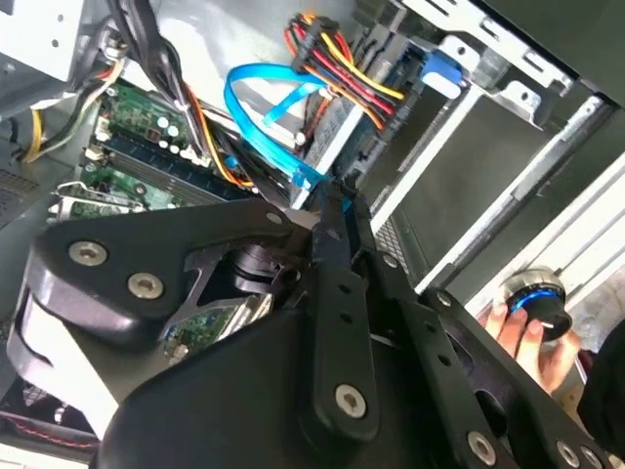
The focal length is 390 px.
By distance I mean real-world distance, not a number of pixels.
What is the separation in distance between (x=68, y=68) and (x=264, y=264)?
12.2 cm

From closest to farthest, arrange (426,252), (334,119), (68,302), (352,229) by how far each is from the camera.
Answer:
(68,302)
(352,229)
(334,119)
(426,252)

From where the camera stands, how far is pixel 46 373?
0.070 m

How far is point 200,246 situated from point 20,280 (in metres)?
0.332

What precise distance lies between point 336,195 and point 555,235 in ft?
1.155

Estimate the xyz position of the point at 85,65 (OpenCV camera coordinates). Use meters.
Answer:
(-0.132, -0.097, 0.224)

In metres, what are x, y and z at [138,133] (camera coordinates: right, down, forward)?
(-0.140, -0.081, 0.312)

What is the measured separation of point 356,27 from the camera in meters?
0.282

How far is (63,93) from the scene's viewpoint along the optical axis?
0.226 meters

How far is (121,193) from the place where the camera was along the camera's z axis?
1.124 ft

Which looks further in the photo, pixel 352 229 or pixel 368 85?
pixel 368 85

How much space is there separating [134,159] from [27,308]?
0.829 feet

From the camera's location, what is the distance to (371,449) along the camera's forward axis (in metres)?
0.065

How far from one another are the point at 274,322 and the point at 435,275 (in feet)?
0.475

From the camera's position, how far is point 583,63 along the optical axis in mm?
143

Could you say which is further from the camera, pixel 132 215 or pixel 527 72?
pixel 527 72

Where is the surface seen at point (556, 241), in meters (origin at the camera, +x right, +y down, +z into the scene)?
(0.257, 0.009, 0.402)

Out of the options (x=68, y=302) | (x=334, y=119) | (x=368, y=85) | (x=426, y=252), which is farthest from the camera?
(x=426, y=252)

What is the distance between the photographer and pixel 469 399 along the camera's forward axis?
0.250 ft

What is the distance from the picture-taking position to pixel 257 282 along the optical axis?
4.26 inches

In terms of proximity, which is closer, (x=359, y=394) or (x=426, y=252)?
(x=359, y=394)

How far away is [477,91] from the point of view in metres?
0.167

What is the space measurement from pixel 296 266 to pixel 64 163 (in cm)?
31.8
